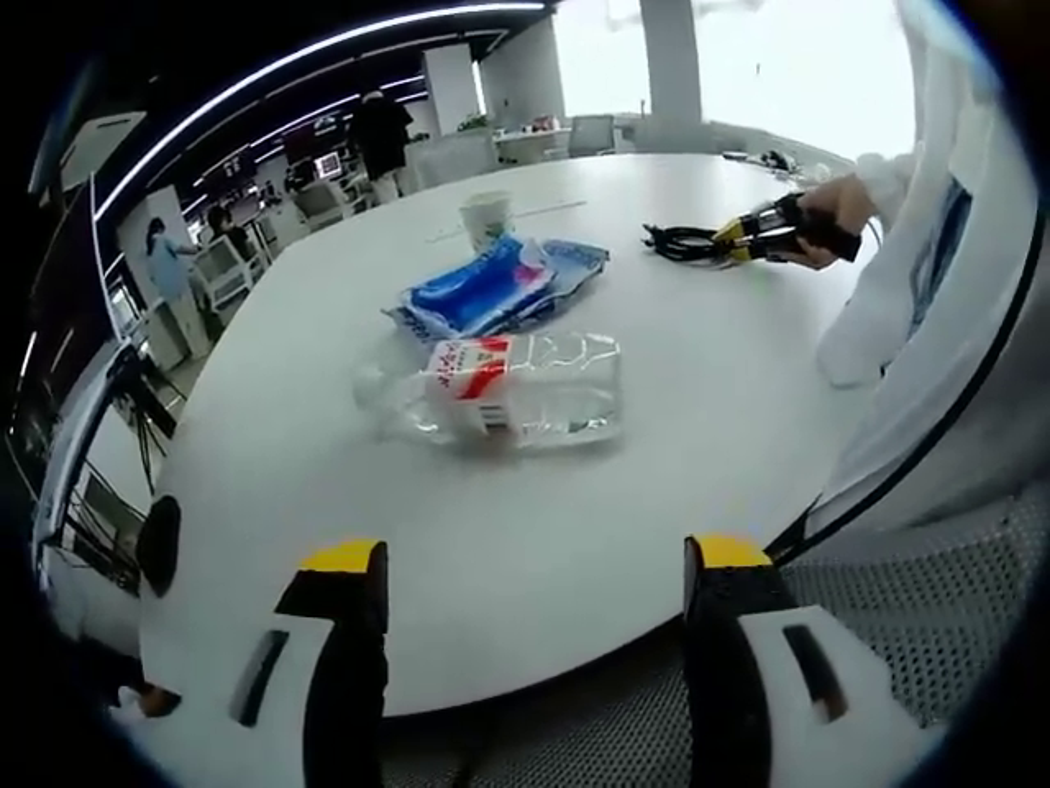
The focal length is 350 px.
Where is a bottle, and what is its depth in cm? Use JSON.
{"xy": [537, 389], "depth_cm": 18.6}
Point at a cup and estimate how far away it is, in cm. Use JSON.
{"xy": [486, 212], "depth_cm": 35.5}
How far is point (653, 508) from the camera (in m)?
0.17
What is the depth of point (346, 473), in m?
0.21
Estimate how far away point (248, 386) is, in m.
0.31
